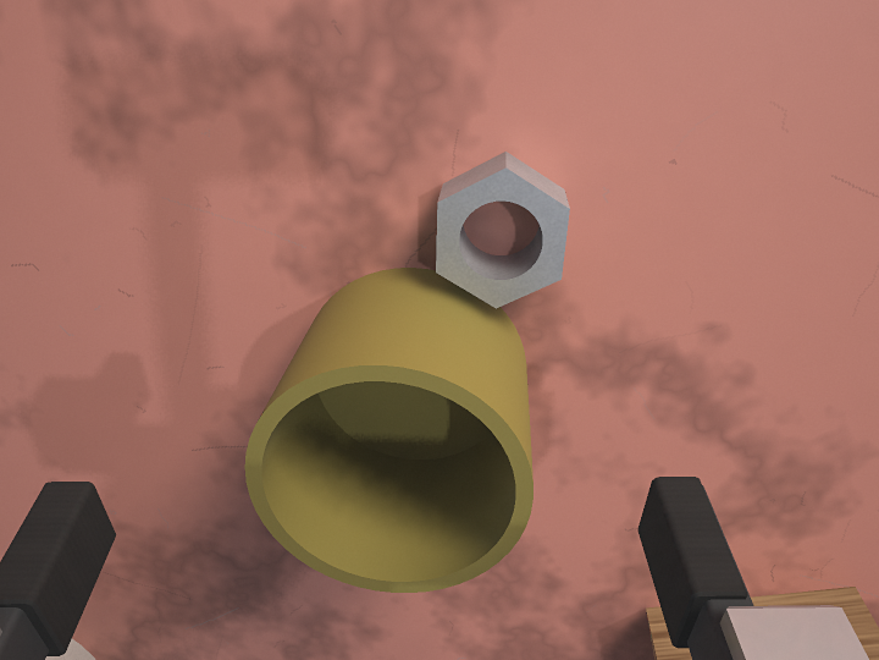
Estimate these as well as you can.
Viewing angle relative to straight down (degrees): 28°
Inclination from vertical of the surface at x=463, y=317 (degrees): 0°
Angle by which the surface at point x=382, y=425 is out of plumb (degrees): 90°
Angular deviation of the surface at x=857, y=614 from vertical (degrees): 0°
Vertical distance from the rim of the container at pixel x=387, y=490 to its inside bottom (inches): 2 inches
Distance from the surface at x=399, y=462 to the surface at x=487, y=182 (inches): 4 inches
